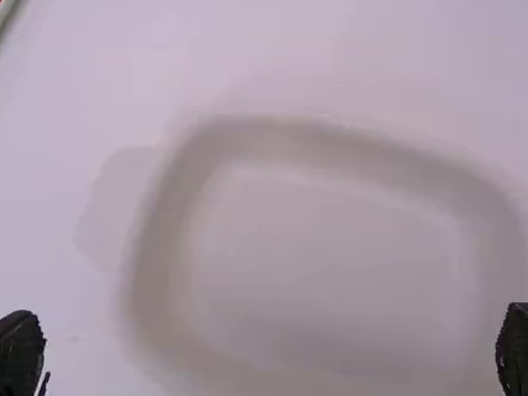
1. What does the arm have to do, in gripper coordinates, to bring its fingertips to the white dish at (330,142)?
Go 31 millimetres right, 32 millimetres down and 166 millimetres forward.
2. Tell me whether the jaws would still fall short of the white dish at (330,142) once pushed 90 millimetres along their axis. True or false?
true
